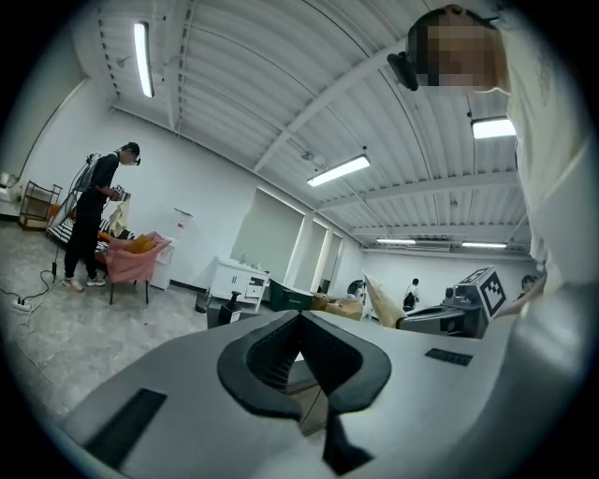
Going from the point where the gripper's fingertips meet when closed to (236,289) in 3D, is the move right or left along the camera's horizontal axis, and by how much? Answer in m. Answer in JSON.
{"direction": "left", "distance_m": 1.166}

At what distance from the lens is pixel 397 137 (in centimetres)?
135.7

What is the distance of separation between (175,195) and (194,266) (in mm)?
1414

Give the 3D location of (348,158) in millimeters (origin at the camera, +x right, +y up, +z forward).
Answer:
(774, 1289, 2015)

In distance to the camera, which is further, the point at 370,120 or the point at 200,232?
the point at 200,232

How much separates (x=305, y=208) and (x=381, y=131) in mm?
2765

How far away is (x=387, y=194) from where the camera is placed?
7.557 feet

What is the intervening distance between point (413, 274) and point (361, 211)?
289.7cm

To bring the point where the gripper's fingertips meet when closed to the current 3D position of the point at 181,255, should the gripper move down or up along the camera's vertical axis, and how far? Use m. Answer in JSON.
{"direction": "down", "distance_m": 0.267}

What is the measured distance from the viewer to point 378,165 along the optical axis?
6.290ft

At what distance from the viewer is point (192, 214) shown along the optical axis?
90.77 inches

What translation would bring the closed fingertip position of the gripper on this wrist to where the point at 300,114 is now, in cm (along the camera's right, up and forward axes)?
(0.0, 155.3, 126.4)

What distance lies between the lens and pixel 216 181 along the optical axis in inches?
100.52

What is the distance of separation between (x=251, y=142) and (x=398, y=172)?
2610 mm

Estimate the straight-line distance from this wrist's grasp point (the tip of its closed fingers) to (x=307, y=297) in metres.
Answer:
3.41

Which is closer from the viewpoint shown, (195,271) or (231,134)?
(231,134)

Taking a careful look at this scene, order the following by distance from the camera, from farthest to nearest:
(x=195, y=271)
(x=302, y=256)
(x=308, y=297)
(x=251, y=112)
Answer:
(x=302, y=256), (x=308, y=297), (x=195, y=271), (x=251, y=112)

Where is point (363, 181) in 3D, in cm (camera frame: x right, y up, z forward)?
(119.9, 108.1, 243.5)

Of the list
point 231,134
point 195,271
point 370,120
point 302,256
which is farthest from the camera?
point 302,256

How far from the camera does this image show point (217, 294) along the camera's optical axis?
2149 mm

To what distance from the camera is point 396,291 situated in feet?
13.47

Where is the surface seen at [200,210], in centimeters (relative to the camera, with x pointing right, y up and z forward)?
(-194.0, 56.5, 239.6)

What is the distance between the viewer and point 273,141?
2.11 m

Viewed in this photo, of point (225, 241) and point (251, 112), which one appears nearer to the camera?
point (251, 112)

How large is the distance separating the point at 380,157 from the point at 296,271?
314.0 centimetres

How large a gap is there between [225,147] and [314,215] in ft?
9.37

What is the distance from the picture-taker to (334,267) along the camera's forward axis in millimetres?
4799
